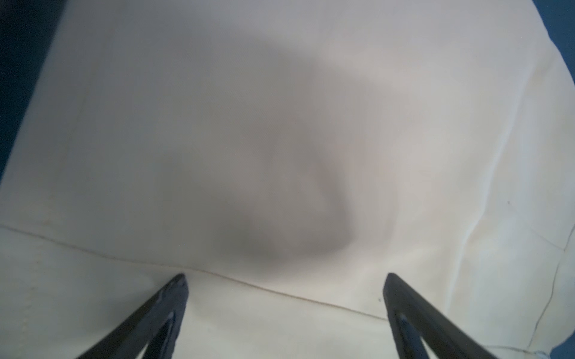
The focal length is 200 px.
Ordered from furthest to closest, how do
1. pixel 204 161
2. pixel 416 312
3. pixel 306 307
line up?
pixel 306 307, pixel 204 161, pixel 416 312

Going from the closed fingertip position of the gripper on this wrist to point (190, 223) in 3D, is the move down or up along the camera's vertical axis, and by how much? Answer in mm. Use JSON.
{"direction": "up", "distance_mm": 29}

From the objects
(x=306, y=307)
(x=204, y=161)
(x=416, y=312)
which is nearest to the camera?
(x=416, y=312)

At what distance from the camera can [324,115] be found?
0.340 feet

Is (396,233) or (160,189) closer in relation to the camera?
(160,189)

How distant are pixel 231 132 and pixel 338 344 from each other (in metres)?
0.14

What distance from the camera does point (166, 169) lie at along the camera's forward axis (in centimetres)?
9.1

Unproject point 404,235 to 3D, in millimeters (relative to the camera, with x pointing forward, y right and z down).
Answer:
(124, 74, 36)

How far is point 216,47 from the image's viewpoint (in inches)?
3.53

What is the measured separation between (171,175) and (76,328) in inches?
2.94

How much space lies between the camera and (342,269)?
119 millimetres

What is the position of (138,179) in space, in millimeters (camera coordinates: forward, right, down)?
(89, -65, 2)

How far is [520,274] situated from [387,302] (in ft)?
0.50

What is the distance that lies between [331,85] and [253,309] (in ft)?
0.39

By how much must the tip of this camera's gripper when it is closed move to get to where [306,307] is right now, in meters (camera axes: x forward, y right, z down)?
(0.022, 0.013, 0.022)

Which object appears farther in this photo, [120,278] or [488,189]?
[488,189]

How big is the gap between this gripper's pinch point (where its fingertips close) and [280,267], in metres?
0.02

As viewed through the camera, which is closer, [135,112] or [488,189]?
[135,112]

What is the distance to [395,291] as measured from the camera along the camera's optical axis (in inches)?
3.38

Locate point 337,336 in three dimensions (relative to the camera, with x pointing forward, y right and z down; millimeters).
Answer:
(124, 33, 94)

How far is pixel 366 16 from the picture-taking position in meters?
0.10

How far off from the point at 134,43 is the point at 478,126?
192mm

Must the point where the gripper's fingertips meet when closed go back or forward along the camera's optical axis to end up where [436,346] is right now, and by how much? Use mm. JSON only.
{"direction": "back", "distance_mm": 30}

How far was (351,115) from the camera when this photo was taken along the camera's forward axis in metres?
0.11

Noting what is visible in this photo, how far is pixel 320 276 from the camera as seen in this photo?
0.382 feet

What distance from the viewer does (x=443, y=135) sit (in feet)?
0.40

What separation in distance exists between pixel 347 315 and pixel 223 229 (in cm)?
9.3
